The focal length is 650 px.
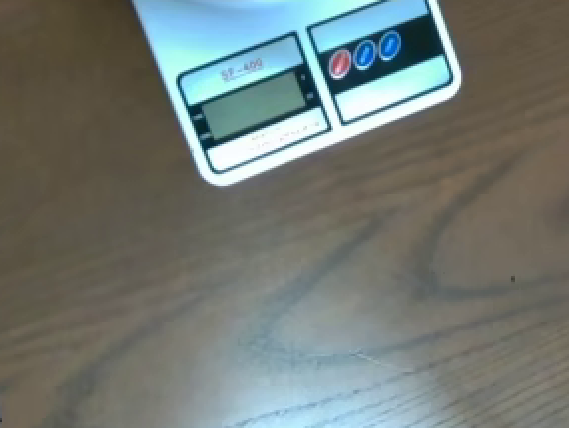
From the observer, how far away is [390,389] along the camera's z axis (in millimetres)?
362

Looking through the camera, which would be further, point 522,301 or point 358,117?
point 522,301

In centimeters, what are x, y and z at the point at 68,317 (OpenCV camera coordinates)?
(-11.3, 5.4, 34.9)

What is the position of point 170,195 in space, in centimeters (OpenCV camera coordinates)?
(-6.1, -1.1, 35.2)

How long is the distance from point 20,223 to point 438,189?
0.227 metres

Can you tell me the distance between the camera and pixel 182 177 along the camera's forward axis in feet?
1.157

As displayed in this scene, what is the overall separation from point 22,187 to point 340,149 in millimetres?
171

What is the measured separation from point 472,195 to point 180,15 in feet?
0.615

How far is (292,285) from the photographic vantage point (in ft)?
1.173

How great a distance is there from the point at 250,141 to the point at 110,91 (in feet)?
0.269

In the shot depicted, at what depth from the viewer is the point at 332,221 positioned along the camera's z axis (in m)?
0.359

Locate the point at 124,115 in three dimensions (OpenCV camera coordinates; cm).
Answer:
(-8.6, -5.4, 35.0)

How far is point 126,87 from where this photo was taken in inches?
13.79

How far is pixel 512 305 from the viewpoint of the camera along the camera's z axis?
36.7 centimetres

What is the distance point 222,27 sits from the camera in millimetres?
330

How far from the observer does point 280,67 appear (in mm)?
336

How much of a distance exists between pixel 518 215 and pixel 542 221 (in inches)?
0.58

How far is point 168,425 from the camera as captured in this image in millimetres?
354

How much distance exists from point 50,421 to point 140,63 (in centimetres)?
19.4
